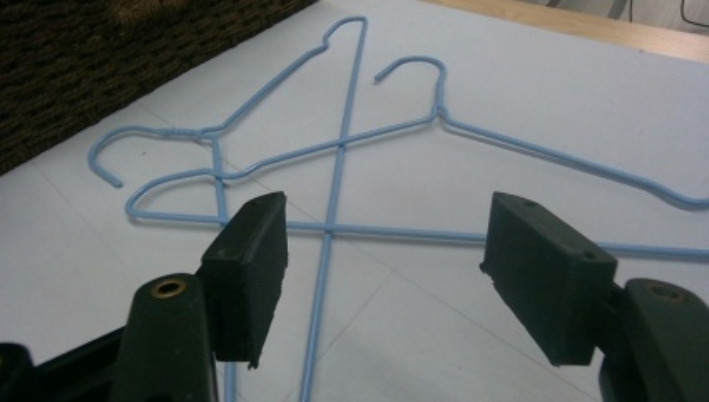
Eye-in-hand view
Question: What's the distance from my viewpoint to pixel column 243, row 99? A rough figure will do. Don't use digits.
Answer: twelve inches

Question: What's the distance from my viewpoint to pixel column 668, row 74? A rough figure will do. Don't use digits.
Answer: eleven inches

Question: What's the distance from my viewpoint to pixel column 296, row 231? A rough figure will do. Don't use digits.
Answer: nine inches

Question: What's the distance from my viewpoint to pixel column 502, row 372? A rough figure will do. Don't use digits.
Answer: six inches

